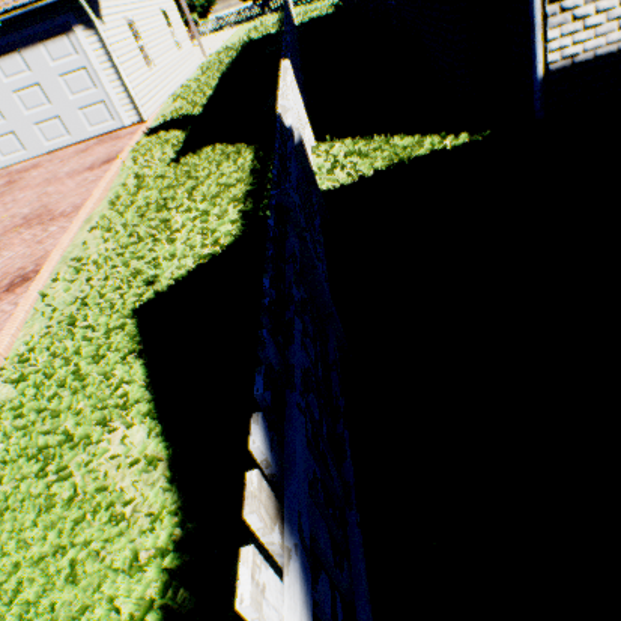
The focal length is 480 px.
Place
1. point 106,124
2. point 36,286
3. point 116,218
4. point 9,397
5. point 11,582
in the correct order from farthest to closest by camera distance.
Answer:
point 106,124 > point 116,218 > point 36,286 > point 9,397 > point 11,582

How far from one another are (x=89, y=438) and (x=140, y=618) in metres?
2.21

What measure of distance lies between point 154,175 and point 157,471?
6.84 meters

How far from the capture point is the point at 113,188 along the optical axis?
1049 centimetres

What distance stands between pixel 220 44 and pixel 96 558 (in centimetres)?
3390

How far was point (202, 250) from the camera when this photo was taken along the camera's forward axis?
6.58 metres

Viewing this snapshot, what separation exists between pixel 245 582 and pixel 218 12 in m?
75.1

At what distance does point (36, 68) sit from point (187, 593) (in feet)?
52.1

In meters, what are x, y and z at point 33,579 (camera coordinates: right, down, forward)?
(-2.01, 1.97, 3.67)

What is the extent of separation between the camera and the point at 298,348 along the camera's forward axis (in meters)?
2.04

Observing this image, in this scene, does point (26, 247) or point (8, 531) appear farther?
point (26, 247)

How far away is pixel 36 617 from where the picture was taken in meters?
3.47

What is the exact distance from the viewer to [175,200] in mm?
8269

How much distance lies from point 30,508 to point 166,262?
3259mm

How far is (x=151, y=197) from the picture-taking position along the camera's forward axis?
858 cm

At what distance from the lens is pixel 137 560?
3.37 meters

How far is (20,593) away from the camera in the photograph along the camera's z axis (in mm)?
3655

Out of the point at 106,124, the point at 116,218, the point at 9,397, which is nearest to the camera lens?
the point at 9,397

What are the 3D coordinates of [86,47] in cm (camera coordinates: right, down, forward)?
(-618, -731, 1399)

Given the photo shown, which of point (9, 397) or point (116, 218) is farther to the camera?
point (116, 218)

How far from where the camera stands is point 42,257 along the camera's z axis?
8.25 m

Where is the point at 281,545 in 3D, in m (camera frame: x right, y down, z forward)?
(-0.07, 0.63, 1.28)

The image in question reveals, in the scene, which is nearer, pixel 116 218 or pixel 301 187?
pixel 301 187
